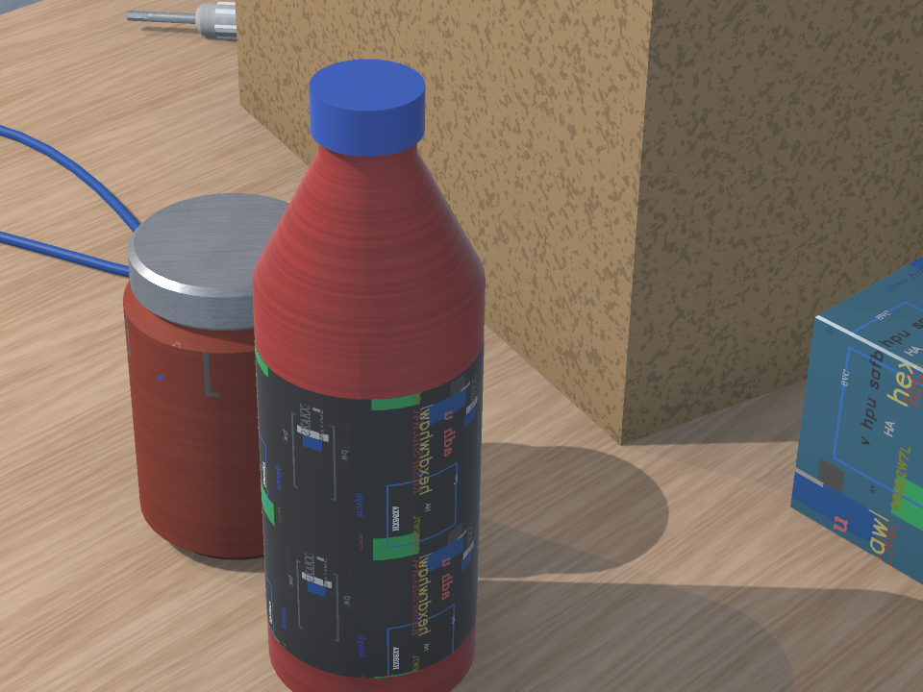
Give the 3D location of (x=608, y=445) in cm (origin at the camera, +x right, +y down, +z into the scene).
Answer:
(5.1, 3.5, 73.8)

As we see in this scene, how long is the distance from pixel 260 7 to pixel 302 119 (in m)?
0.05

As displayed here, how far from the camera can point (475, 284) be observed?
0.57 m

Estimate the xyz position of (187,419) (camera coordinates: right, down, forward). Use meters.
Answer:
(-0.084, 0.023, 0.647)

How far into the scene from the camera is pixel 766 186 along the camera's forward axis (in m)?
0.71

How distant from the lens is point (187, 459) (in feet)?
2.15

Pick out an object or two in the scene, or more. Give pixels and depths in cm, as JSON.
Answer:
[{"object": "bottle", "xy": [369, 403], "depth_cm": 56.1}]

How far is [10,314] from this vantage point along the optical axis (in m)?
0.80

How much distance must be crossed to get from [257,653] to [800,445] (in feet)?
0.63

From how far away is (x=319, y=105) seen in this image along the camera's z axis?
53.7cm

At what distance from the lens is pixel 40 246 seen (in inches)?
32.95

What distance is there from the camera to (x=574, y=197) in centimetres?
71.8

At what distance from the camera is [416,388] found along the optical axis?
56.2 centimetres

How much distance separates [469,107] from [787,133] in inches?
4.82

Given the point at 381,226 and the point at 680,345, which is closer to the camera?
the point at 381,226

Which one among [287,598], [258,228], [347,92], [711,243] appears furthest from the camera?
[711,243]

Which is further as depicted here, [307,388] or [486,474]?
[486,474]

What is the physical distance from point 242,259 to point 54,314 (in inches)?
7.41
